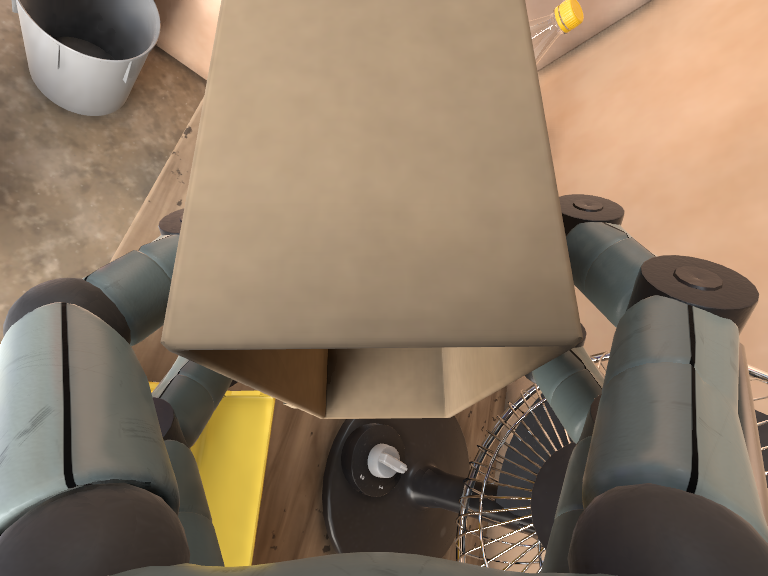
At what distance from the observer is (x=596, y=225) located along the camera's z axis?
0.095m

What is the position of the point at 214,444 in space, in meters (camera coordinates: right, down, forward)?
(-0.140, 0.129, 0.359)

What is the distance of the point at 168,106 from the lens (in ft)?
3.786

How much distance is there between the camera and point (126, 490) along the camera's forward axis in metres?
0.047

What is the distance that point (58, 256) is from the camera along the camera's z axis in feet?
3.128

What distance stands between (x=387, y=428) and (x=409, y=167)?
0.422 meters

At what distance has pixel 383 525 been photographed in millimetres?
445

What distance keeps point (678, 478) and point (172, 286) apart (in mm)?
68

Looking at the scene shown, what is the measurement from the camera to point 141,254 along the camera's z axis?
0.284ft

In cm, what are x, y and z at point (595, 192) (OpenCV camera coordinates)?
(33.4, -15.1, 68.5)

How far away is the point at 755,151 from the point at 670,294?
628 millimetres

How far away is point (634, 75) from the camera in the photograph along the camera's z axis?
2.394 ft

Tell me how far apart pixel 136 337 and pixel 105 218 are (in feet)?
3.705

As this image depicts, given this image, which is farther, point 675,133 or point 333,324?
point 675,133

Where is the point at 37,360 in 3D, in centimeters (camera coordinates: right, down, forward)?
(-4.7, 1.0, 5.9)

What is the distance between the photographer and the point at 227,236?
67 mm

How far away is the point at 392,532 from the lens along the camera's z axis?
44.9 cm

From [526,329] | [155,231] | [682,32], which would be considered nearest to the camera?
[526,329]

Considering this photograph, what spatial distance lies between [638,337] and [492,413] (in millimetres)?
589

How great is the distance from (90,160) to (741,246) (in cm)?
124.3

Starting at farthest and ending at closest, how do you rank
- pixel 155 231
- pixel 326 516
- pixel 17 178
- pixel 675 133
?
pixel 17 178
pixel 675 133
pixel 326 516
pixel 155 231

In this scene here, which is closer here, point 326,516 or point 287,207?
point 287,207

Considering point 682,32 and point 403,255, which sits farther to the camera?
point 682,32
